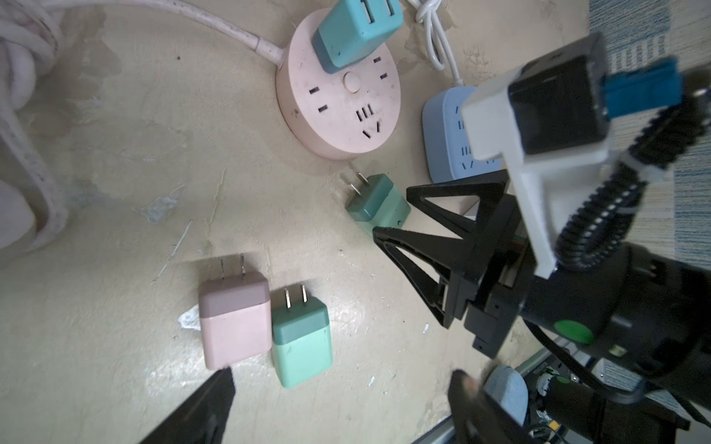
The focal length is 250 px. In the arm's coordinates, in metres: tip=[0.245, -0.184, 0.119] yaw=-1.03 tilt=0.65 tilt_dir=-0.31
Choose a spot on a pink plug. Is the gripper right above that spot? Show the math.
Pink plug: at (234, 322)
Where the gripper would land: (267, 279)
Error right in the picture: about -0.026 m
Error up in the picture: about -0.015 m
Picture right, in the arm's axes = (cos(yaw), sin(yaw)) = (cos(-1.03), sin(-1.03)) = (0.515, -0.857)
Picture up, in the arm's axes = (-sin(yaw), cos(yaw)) = (0.857, 0.515)
Move = error right * picture right + error up * picture up = -0.026 * (0.515, -0.857) + (-0.015) * (0.857, 0.515) = (-0.026, 0.015) m
Target = tip + move = (0.245, -0.184) + (-0.026, 0.015) = (0.219, -0.169) m
Distance to move = sqrt((-0.026)^2 + 0.015^2) = 0.030 m
Lined up (within 0.02 m)? 0.030 >= 0.02, so no
